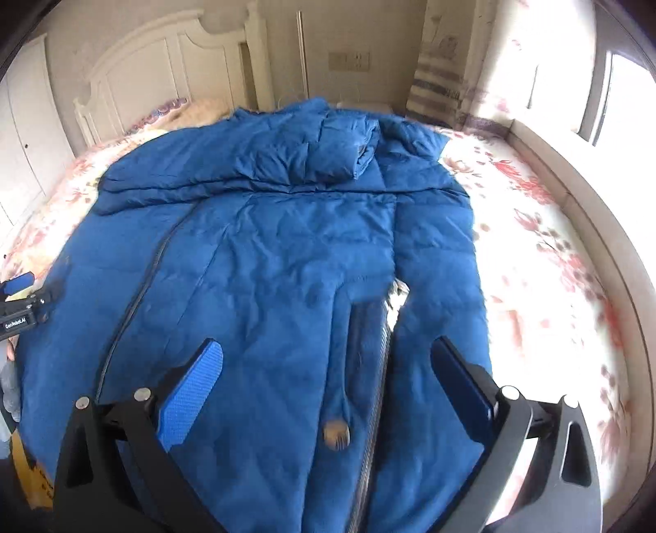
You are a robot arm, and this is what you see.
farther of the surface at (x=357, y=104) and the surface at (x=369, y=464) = surface at (x=357, y=104)
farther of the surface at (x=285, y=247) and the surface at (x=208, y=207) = surface at (x=208, y=207)
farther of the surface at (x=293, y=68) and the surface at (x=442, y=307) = surface at (x=293, y=68)
